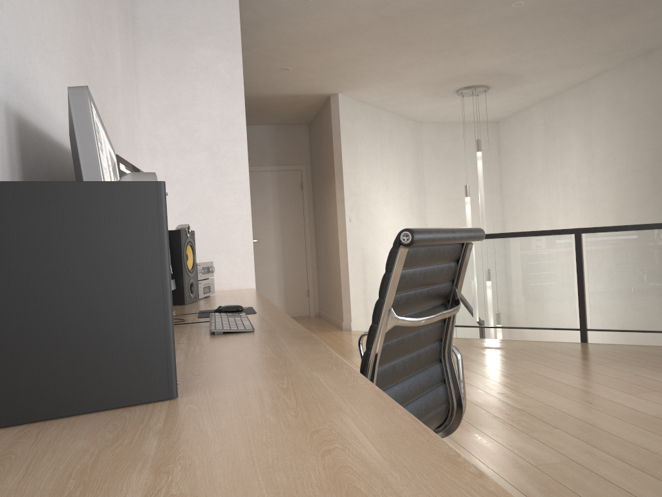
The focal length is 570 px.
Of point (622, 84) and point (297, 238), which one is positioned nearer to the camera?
point (622, 84)

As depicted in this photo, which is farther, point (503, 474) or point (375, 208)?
point (375, 208)

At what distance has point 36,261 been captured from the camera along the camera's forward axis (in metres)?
0.78

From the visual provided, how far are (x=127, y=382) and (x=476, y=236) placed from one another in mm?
967

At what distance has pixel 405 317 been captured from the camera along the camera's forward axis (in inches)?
49.5

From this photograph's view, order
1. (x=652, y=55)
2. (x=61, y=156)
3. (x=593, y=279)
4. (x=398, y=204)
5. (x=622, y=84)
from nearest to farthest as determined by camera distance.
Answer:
(x=61, y=156) < (x=593, y=279) < (x=652, y=55) < (x=622, y=84) < (x=398, y=204)

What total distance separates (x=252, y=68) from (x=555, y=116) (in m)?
3.99

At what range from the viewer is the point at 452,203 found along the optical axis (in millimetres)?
8490

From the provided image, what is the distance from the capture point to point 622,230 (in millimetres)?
4808

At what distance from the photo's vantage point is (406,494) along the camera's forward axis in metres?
0.49

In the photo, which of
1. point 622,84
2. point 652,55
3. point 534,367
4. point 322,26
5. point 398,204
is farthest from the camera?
point 398,204

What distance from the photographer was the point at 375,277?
7.05 metres

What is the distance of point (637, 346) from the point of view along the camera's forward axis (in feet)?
15.5

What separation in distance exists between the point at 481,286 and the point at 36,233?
5.09m

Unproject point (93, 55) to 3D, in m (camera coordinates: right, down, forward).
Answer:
(-0.82, -0.67, 1.99)

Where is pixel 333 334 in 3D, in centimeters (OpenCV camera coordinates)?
(3, 95, 634)

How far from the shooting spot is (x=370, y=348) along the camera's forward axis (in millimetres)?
1224

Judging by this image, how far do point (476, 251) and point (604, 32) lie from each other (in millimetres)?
2220

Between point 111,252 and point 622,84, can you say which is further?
point 622,84

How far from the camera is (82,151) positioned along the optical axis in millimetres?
1027

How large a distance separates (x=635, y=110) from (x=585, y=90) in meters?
0.87

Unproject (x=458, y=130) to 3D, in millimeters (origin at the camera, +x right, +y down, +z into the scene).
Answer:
(1898, -1754, 8523)

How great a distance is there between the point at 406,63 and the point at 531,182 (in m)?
3.16
